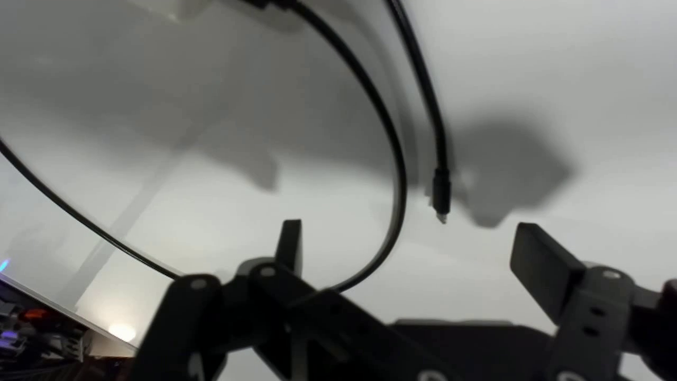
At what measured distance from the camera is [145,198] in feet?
0.728

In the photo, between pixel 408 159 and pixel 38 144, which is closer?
pixel 408 159

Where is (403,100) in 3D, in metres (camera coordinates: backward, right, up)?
(-0.142, 0.023, 0.034)

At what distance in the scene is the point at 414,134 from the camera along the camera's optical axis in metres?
0.152

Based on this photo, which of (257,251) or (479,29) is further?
(257,251)

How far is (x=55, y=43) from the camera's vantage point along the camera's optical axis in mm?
155

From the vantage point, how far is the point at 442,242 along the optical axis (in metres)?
0.197

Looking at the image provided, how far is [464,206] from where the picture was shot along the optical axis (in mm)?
176

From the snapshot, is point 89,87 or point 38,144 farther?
point 38,144

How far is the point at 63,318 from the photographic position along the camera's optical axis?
424mm

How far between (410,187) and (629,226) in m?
0.093

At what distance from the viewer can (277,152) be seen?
0.569 ft

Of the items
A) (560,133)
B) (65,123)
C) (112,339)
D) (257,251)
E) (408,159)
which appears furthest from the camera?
(112,339)

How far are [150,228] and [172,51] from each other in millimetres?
137

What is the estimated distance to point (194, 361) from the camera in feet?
0.271

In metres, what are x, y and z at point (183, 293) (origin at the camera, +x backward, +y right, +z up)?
(-0.102, -0.041, -0.027)

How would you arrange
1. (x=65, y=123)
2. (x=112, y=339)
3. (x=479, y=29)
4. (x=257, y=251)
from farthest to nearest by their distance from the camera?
(x=112, y=339) > (x=257, y=251) > (x=65, y=123) > (x=479, y=29)

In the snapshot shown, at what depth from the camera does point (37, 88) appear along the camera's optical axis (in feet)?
0.577

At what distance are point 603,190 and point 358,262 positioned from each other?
12.5 cm

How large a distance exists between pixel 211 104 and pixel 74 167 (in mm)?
109

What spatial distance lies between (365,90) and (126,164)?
0.138m

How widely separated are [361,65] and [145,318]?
0.347 metres

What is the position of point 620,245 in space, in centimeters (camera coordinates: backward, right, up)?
(-17.4, 12.6, -2.4)
